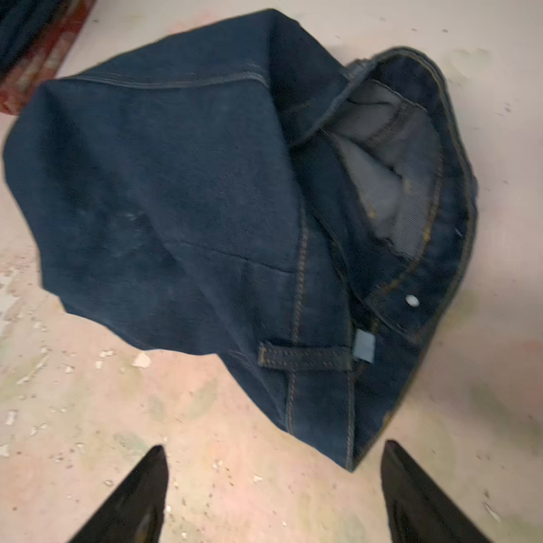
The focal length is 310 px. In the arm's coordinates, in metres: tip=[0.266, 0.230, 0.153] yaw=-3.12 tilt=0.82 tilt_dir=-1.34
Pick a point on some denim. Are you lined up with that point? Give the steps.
Denim: pixel (242, 185)
Where the gripper would land if lowered vertically: (301, 428)
Gap right in the picture ≈ -0.024 m
Gap up in the picture ≈ 0.129 m
Picture right, in the arm's axes = (cos(yaw), sin(yaw)) = (cos(-3.12), sin(-3.12)) = (-1.000, -0.022)
Picture up, in the arm's axes = (-sin(yaw), cos(yaw)) = (0.022, -1.000)
Move = gap right × picture right + gap up × picture up = -0.024 × (-1.000, -0.022) + 0.129 × (0.022, -1.000) = (0.027, -0.128) m
Goal = tip + move = (0.266, 0.230) + (0.027, -0.128) = (0.293, 0.102) m
Length of the move = √(0.027² + (-0.128)²) = 0.131 m
Lined up (within 0.02 m)? 0.131 ≥ 0.02, so no
